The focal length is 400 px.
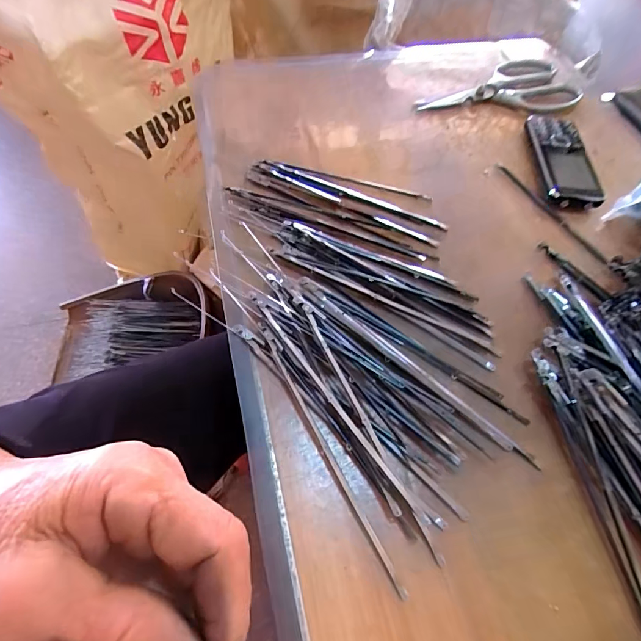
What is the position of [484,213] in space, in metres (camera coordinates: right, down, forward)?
(0.155, -0.101, 0.382)

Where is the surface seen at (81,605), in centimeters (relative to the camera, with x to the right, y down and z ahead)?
(-7.0, 8.4, 11.9)

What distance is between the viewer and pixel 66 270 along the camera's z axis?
1.052m

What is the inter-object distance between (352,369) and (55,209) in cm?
118.4

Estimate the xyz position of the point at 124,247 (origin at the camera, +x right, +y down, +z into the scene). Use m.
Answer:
(-0.476, -0.177, 0.981)

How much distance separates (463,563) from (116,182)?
0.798m

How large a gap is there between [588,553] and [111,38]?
768mm

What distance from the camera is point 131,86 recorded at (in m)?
0.614

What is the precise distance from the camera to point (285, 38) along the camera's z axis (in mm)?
776

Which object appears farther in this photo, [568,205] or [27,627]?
[568,205]

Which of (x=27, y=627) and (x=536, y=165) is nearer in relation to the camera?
(x=27, y=627)

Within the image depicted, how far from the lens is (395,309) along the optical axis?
1.041 feet

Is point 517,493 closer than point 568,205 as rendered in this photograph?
Yes

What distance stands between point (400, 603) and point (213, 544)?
153 millimetres

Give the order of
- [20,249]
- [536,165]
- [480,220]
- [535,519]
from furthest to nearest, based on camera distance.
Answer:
[20,249]
[536,165]
[480,220]
[535,519]

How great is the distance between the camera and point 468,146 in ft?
1.408

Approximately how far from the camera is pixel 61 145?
2.259 ft

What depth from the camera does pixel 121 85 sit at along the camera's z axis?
0.607m

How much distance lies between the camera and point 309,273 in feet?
1.070

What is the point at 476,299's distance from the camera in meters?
0.327

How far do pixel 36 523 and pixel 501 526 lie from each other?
243 mm

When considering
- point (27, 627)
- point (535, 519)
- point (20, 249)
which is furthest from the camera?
point (20, 249)

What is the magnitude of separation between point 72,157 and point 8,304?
49.4cm
